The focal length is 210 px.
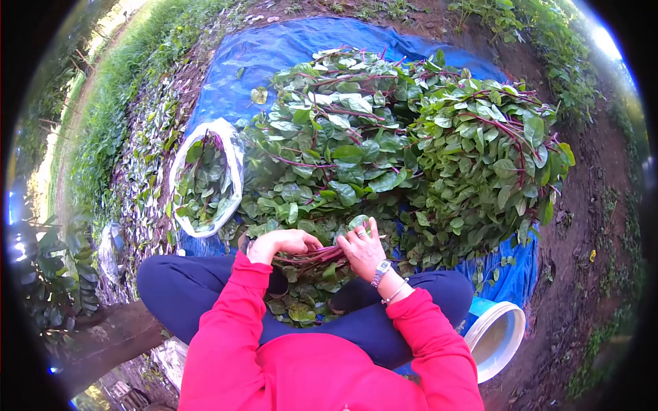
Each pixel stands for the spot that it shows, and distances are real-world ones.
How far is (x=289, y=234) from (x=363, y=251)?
157 millimetres

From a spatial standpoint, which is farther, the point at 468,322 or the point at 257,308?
the point at 468,322

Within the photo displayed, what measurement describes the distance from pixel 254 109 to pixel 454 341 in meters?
0.897

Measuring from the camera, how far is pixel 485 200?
1.550 feet

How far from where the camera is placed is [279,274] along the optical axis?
0.617 meters

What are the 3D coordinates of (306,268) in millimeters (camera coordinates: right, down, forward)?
(-70, 144, 512)

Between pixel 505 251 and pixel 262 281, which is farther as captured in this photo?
pixel 505 251

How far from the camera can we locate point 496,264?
0.747 m

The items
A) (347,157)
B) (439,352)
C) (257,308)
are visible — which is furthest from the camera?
(347,157)

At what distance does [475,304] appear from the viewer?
55.2 centimetres

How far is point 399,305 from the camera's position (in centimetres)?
34.9

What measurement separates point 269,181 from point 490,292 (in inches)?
41.78

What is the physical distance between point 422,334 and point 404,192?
50.4cm

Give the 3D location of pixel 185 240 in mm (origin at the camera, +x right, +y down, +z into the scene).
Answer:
(-576, 117, 663)

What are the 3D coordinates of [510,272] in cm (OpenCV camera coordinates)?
(87.2, 30.9, 73.4)

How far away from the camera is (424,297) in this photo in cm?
34.1

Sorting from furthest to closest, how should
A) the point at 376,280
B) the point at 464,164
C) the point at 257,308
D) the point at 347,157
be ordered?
the point at 347,157 > the point at 464,164 > the point at 376,280 > the point at 257,308

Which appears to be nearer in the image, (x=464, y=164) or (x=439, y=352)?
(x=439, y=352)

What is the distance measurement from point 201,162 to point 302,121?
1.267 ft

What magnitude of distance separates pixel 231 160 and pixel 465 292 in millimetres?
682

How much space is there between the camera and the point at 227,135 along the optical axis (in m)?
0.581

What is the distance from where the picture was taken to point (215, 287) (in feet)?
1.275

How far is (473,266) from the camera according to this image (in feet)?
2.436
